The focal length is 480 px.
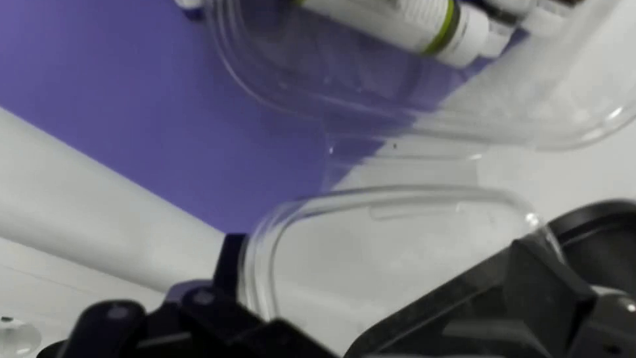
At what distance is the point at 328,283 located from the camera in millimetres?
344

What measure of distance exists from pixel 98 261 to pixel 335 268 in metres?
0.15

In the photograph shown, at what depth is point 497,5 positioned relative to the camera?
0.680 ft

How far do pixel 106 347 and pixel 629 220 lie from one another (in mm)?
409

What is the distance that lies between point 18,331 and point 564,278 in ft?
0.76

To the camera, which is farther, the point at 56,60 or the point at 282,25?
the point at 282,25

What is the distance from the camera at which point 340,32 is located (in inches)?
8.43

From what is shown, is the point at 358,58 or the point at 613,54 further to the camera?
the point at 613,54

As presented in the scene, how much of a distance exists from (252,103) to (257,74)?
1.5 centimetres

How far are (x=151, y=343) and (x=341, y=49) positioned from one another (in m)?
0.16

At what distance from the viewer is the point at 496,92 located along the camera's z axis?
27.2cm

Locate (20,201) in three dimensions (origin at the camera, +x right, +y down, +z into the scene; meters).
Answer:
(-0.139, 0.011, 0.218)

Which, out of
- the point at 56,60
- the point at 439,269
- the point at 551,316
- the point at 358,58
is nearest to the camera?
the point at 551,316

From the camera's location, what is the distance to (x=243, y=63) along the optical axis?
0.682ft

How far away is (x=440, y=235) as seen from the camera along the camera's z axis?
35.0cm

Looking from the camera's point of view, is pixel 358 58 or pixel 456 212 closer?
pixel 358 58

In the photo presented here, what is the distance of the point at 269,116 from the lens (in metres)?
0.23

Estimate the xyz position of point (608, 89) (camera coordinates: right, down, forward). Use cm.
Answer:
(17.3, -5.3, 30.2)

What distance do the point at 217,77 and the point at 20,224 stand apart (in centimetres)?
12.2

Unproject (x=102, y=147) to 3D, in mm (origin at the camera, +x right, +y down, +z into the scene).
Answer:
(-97, -14, 213)

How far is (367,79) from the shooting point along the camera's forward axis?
23.6 cm

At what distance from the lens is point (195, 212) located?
0.843 ft

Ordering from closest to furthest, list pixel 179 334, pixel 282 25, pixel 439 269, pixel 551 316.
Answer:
pixel 179 334 < pixel 551 316 < pixel 282 25 < pixel 439 269
